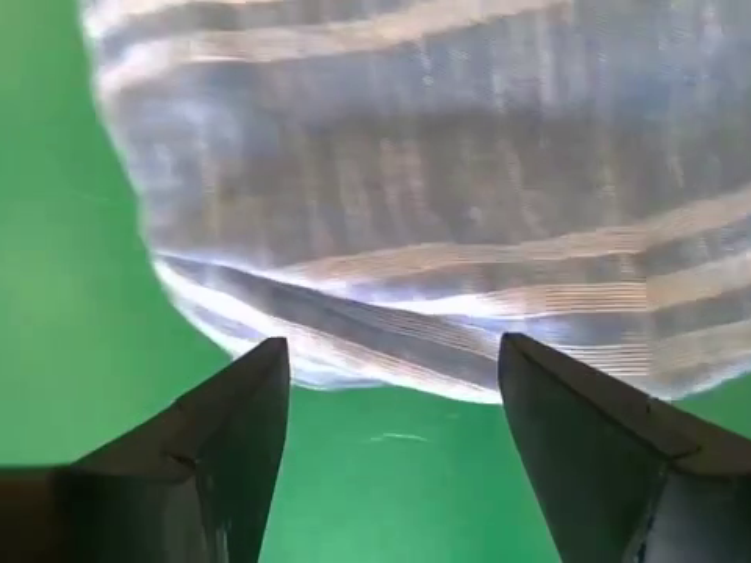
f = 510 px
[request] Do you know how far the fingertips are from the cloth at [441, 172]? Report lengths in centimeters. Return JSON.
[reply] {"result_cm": 7.8}
